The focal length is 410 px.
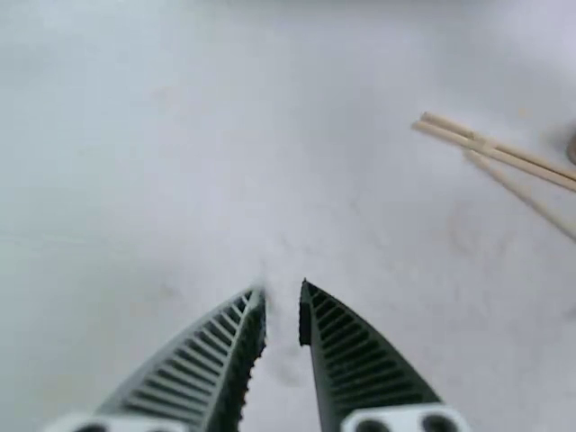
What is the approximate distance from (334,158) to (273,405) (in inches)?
7.26

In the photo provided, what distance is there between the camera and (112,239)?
319 mm

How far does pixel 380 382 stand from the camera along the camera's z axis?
0.09 m

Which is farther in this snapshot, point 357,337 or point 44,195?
point 44,195

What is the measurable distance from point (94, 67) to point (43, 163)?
116mm

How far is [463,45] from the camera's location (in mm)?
358

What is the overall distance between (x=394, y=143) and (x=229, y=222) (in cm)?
14.5

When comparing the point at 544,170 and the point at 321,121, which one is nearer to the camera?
the point at 544,170

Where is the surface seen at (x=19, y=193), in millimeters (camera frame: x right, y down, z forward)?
(-232, -20, 352)

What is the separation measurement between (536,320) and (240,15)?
0.37m

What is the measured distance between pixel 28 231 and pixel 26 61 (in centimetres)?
21.2

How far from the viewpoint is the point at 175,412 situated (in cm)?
8.1

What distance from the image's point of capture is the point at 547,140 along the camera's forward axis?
0.31 metres

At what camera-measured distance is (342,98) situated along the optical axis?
35.0 cm

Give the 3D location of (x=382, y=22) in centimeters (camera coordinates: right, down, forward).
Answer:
(8.8, -18.3, 38.3)

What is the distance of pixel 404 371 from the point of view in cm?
9.0

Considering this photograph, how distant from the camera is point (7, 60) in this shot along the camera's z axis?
1.431ft

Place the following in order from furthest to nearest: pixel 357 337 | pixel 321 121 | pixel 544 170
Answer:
pixel 321 121 > pixel 544 170 > pixel 357 337

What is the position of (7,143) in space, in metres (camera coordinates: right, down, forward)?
(-0.263, -0.068, 0.381)

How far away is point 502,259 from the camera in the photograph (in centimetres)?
27.2

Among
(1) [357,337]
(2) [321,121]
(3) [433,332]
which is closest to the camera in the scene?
(1) [357,337]

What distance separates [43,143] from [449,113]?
35.7 cm

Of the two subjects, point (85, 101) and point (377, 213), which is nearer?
point (377, 213)
